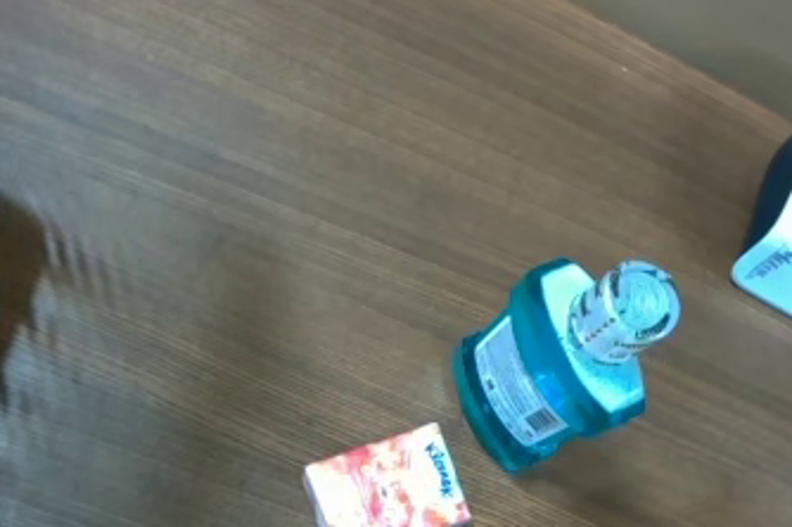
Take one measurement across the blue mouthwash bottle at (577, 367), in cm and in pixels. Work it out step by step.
Physical span ≈ 7.2 cm
Opposite edges: (533, 272), (606, 429)
Span in the image = √((606 − 533)² + (429 − 272)²) = 173 px
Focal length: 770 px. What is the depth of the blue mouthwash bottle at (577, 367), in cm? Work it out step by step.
Distance from the camera = focal length × physical span / span in the image = 770 × 7.2 / 173 = 32.0 cm
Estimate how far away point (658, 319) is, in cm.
28.0
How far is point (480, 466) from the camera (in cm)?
42.8
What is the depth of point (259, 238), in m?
0.434
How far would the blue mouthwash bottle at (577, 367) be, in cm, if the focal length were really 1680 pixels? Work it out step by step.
Distance from the camera = focal length × physical span / span in the image = 1680 × 7.2 / 173 = 69.9 cm
